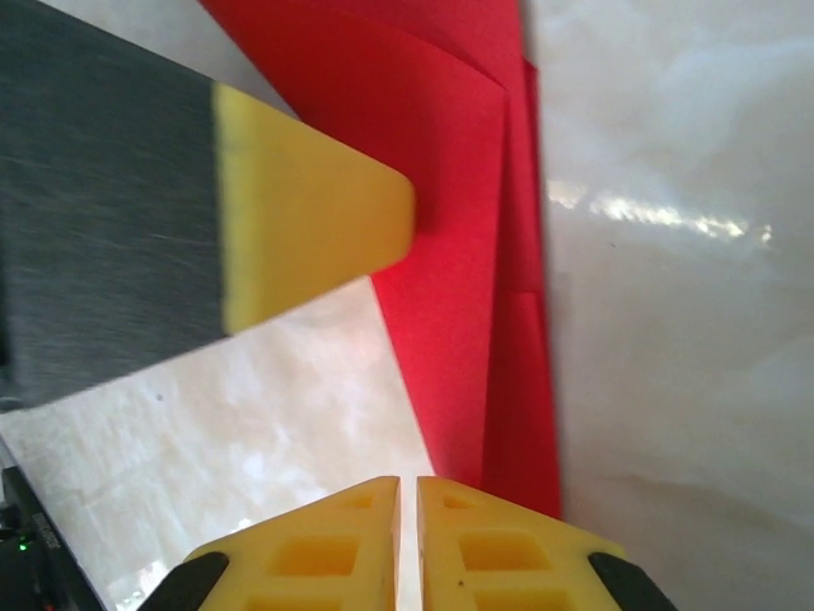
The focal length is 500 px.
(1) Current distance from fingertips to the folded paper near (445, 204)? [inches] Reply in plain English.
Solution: Distance from the fingertips to the folded paper near (445, 204): 2.2 in.
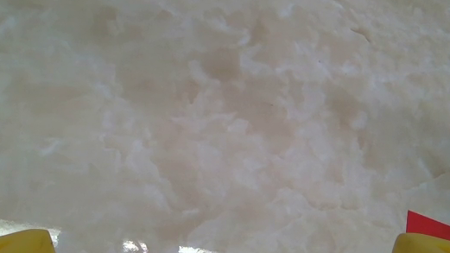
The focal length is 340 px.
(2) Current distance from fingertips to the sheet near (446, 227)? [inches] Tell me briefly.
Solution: Distance from the fingertips to the sheet near (446, 227): 13.9 in.
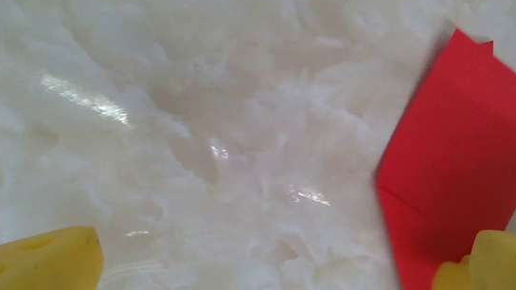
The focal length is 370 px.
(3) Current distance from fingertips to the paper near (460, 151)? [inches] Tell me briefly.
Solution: Distance from the fingertips to the paper near (460, 151): 6.4 in.
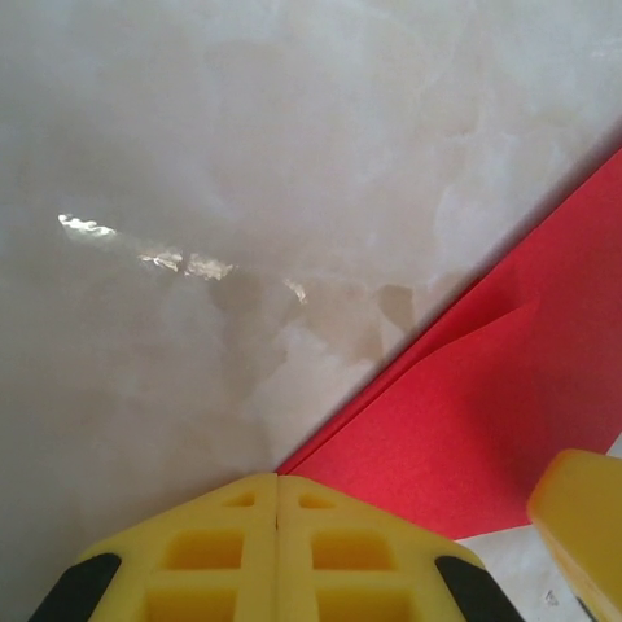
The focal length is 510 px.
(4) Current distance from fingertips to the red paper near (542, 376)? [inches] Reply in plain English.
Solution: Distance from the fingertips to the red paper near (542, 376): 3.2 in.
